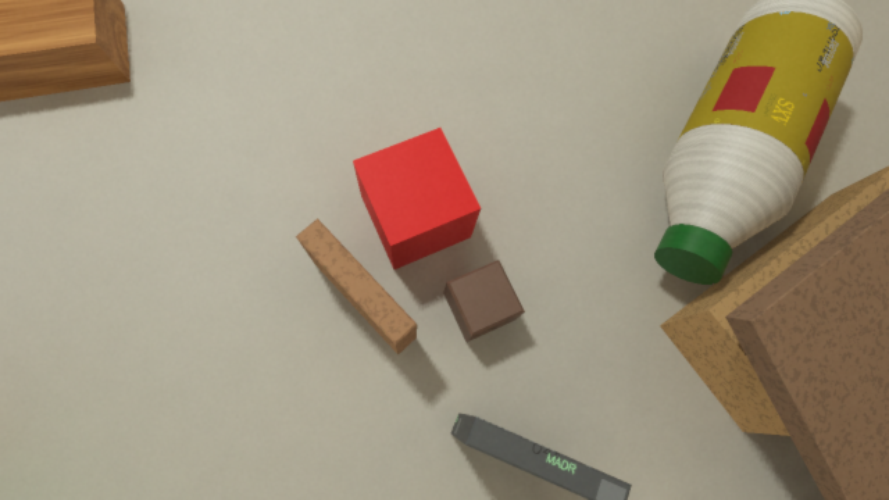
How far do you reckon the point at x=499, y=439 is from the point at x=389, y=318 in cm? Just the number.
6.3
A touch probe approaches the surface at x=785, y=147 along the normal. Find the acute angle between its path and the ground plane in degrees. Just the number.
76
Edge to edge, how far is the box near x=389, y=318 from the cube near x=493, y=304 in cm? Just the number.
2.1
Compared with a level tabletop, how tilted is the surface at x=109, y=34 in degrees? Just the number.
90
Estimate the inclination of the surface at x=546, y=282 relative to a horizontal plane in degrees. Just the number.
0
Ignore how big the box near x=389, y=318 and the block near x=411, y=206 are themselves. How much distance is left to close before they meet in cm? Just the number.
1.5
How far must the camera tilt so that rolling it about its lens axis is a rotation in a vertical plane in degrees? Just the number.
74
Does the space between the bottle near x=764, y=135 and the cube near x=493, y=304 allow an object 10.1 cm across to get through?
nope
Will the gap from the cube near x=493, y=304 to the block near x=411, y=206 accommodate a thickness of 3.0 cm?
nope
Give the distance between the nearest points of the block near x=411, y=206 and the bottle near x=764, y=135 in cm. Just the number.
8.4
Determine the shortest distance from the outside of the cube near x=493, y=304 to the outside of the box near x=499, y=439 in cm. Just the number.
3.2
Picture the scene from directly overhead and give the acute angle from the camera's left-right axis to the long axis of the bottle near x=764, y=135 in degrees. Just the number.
59
